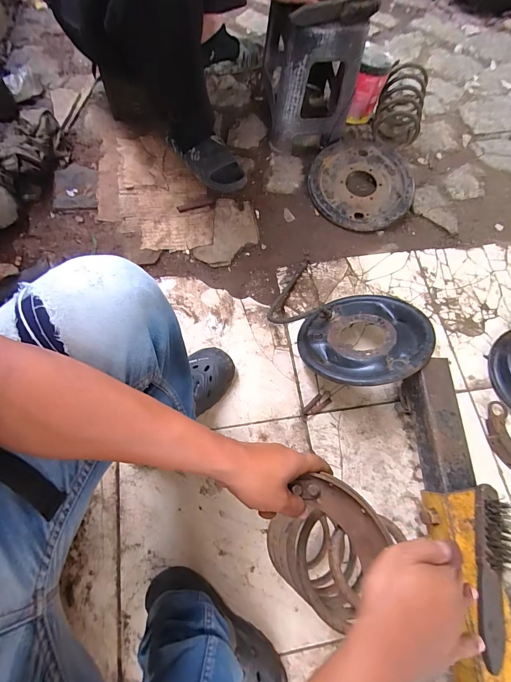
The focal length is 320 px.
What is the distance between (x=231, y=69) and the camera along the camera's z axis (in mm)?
1070

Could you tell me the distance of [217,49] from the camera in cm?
99.3

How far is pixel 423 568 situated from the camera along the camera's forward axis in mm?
274

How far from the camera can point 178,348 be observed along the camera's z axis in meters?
0.457

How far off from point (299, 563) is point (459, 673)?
0.348 m

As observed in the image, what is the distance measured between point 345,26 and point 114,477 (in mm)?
1093

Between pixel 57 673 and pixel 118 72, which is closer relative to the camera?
pixel 57 673

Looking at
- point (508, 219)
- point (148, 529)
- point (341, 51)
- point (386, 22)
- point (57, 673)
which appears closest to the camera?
point (57, 673)

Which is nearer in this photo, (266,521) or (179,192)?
(266,521)

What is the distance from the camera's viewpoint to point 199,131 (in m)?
1.019

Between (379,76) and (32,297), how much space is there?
107.2cm

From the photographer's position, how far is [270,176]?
3.115 ft

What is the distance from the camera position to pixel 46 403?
226 millimetres

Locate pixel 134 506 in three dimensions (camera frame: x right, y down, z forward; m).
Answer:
(-0.241, 0.330, 0.632)

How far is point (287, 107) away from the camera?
0.853 m

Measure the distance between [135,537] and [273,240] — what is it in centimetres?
76.7

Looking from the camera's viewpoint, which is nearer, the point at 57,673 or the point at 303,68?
the point at 57,673

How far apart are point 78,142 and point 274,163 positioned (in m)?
0.571

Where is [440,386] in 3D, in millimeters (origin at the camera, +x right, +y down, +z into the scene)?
(339, 84, 583)

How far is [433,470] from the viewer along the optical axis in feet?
1.804

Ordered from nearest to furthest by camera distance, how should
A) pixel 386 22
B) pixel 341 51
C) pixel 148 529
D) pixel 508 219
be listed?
pixel 148 529 < pixel 341 51 < pixel 508 219 < pixel 386 22

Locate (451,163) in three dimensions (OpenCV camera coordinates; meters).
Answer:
(0.618, -0.560, 1.002)

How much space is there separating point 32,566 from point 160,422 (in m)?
0.187
